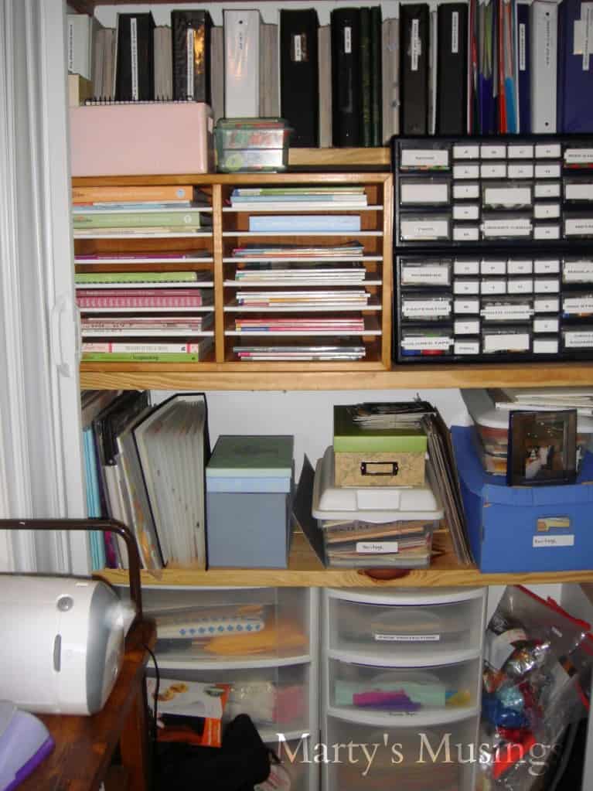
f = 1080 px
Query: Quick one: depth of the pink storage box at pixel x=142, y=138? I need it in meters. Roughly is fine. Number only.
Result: 2.2
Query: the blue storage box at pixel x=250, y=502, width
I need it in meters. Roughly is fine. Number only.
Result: 0.2
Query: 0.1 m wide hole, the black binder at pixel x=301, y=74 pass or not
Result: Yes.
